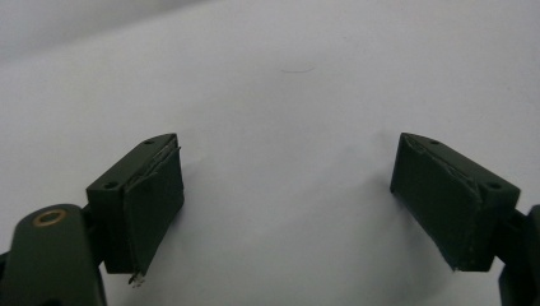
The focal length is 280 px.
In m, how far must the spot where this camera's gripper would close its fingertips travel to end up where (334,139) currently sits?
0.02

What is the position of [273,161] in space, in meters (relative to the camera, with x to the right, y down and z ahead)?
(0.001, 0.003, 0.113)

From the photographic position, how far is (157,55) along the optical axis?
0.14 m

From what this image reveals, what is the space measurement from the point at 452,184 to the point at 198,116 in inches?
3.82

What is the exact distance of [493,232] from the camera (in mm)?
67

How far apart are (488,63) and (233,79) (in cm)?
12.5

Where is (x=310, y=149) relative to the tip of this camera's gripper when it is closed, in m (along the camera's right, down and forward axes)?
(0.007, -0.003, 0.004)

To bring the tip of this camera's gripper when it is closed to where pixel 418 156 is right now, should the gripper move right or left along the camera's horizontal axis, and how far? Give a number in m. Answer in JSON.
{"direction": "right", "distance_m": 0.035}

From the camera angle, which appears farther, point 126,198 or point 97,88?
point 97,88

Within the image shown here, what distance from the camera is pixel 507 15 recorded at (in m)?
0.15

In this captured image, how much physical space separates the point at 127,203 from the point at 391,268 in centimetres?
8.7

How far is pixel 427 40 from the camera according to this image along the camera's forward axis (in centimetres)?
14.2

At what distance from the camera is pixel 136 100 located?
0.412 ft

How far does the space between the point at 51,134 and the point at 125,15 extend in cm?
7.4

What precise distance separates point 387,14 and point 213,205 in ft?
0.44

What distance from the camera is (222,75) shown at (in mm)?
131

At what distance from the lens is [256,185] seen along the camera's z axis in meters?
0.11

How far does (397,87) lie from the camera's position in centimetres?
12.9

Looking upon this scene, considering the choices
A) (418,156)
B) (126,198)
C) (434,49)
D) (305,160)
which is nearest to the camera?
(126,198)

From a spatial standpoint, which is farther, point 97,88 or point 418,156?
point 97,88

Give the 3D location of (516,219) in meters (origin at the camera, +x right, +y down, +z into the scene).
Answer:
(0.059, 0.016, 0.066)

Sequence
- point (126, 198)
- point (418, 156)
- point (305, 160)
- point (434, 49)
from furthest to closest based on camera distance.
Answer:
1. point (434, 49)
2. point (305, 160)
3. point (418, 156)
4. point (126, 198)

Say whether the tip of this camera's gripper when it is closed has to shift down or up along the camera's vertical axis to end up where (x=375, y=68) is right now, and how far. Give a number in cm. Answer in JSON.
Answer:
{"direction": "up", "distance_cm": 4.3}

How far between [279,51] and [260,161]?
2.36 inches

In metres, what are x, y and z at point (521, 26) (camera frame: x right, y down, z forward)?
(0.133, -0.067, 0.146)

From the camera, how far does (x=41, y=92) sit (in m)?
0.13

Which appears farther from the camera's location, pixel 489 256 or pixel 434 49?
pixel 434 49
